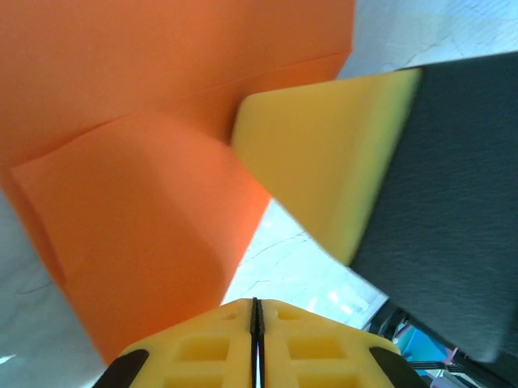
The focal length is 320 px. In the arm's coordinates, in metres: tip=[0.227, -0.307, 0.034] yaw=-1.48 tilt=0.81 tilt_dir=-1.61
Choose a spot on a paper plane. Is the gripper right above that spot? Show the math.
Paper plane: at (146, 162)
Spot straight below the gripper: (219, 285)
Gap right in the image ≈ -0.017 m
Gap up in the image ≈ 0.050 m
Image right, in the arm's axes = (cos(yaw), sin(yaw)) = (cos(-1.48), sin(-1.48)) = (0.091, -0.996)
Image up, in the arm's axes = (-sin(yaw), cos(yaw)) = (0.996, 0.091)
Move = gap right × image right + gap up × image up = -0.017 × (0.091, -0.996) + 0.050 × (0.996, 0.091) = (0.048, 0.021) m
Goal = tip + move = (0.227, -0.307) + (0.048, 0.021) = (0.275, -0.286) m
Length of the move = √(0.048² + 0.021²) = 0.052 m
Lined up (within 0.02 m)? 0.052 ≥ 0.02, so no
